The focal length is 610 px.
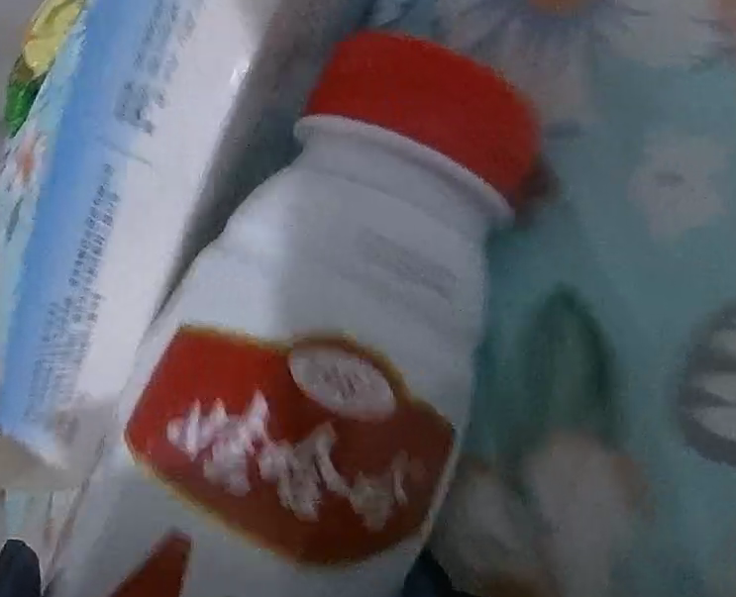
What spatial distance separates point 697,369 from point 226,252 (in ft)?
0.246

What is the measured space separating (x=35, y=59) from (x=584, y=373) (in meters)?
0.377

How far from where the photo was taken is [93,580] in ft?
0.251

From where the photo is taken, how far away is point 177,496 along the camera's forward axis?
7.8 centimetres

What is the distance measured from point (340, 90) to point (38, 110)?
30.5 cm

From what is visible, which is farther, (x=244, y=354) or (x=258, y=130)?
(x=258, y=130)

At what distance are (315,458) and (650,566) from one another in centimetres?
5.6

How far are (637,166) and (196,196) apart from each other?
0.250 ft

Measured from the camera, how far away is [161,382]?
8.5cm

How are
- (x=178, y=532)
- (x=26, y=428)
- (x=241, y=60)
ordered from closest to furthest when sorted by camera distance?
(x=178, y=532) < (x=241, y=60) < (x=26, y=428)

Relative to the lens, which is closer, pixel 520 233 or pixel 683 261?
pixel 683 261

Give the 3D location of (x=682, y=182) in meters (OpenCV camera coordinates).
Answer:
(0.052, -0.020, 0.089)

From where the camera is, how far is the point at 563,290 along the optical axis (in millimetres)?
102

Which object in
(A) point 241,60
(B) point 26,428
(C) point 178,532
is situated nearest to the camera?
(C) point 178,532

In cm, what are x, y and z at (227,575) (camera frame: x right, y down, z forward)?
(-1.8, 3.8, 7.5)

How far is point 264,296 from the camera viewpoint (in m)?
0.086

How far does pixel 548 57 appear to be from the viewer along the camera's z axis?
108 millimetres

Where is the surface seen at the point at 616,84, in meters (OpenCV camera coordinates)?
(0.046, -0.038, 0.098)

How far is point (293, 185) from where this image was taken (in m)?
0.094

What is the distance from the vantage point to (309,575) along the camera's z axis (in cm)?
7.8

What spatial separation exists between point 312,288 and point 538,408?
0.146 feet

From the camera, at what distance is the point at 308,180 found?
9.3 cm

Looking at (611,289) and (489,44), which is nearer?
(611,289)
